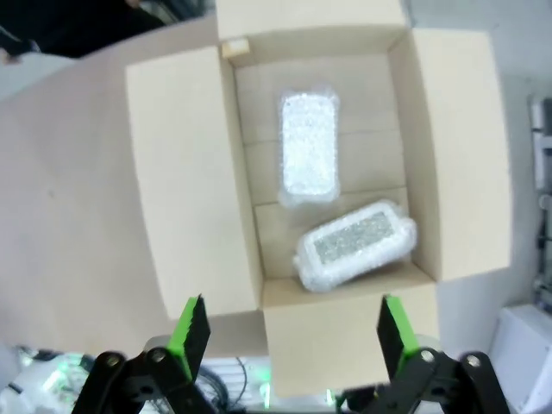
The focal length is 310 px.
> How far off is the spot at pixel (106, 279) from whoever took this picture?
52.2 centimetres
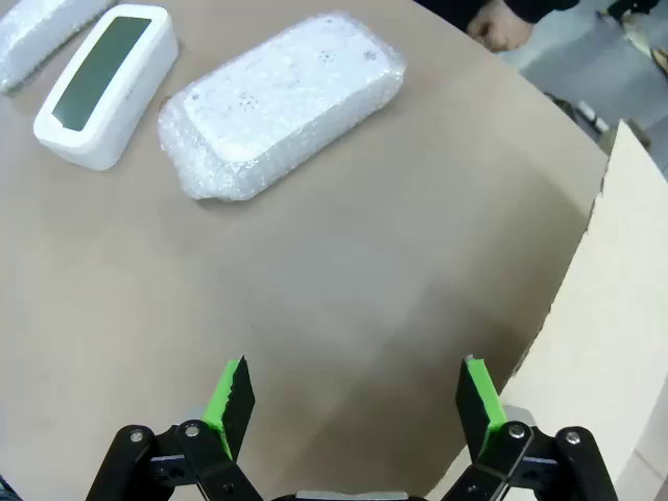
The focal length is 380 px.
> How far off is the spot at pixel (264, 205) from whoever took this picture?
26.2 centimetres
